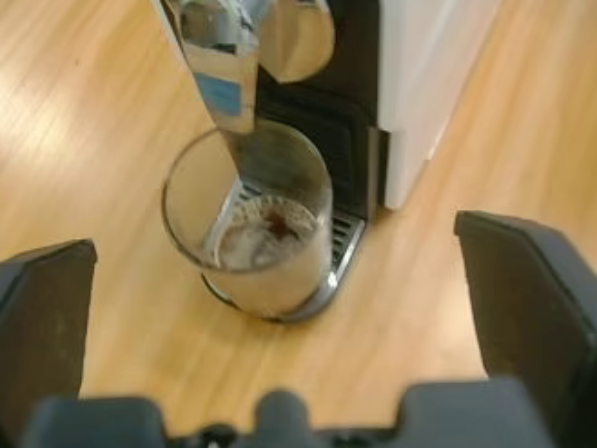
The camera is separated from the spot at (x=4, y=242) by 14.0 inches.
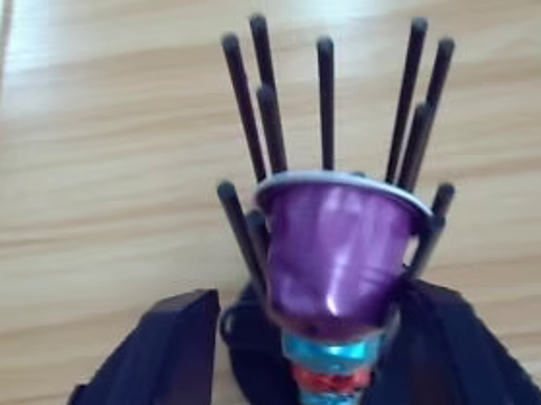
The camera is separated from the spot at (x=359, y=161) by 13.5 inches.
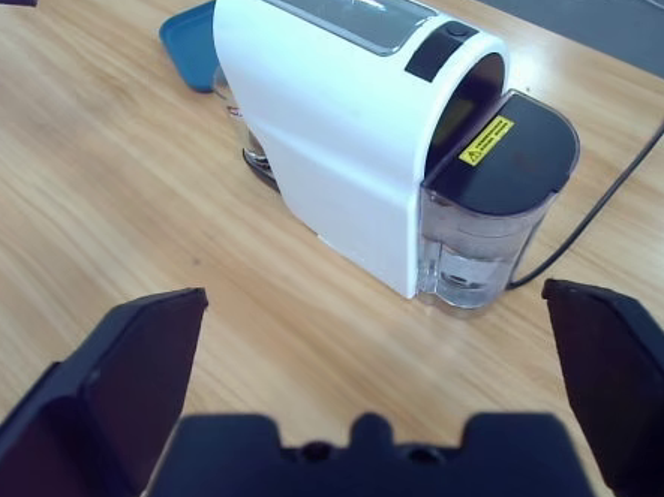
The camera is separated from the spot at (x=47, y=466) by 2.8 inches.
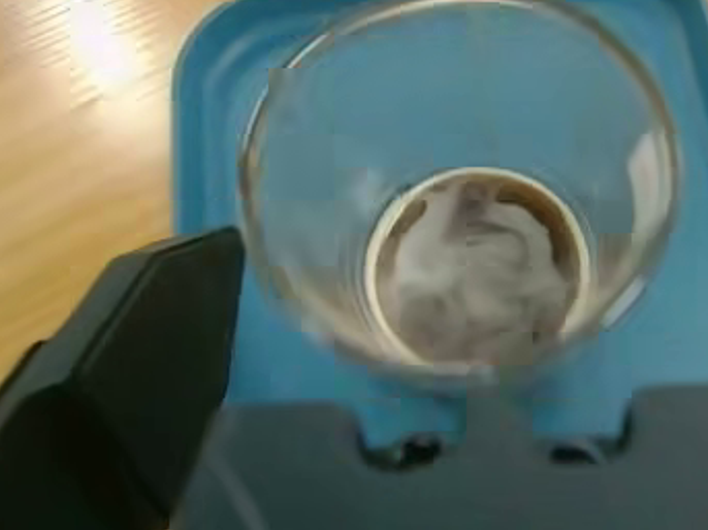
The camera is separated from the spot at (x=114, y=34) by 9.1 inches.
